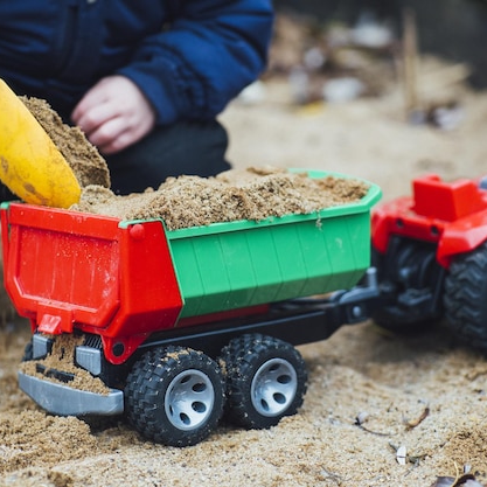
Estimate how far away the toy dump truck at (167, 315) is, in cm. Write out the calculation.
Edge pixels: (16, 310), (380, 291)
True span ~ 26.5 cm
Span in pixels = sqrt((380 - 16)**2 + (310 - 291)**2) = 364 px
Focal length ~ 1750 px
Depth = focal length * true span / span in pixels = 1750 * 26.5 / 364 = 127.4 cm
